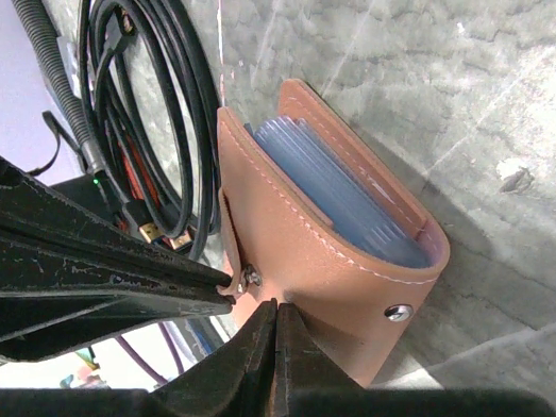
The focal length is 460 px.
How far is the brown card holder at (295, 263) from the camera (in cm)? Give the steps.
Real size ≈ 7.6 cm
Opposite edges: (219, 151), (401, 333)
Size in the image = √((401 − 219)² + (333 − 151)²) = 257 px
Distance from the camera = focal length × real size / size in the image = 460 × 7.6 / 257 = 13.6 cm
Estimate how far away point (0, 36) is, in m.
0.576
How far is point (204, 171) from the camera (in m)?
0.197
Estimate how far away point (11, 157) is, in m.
0.684
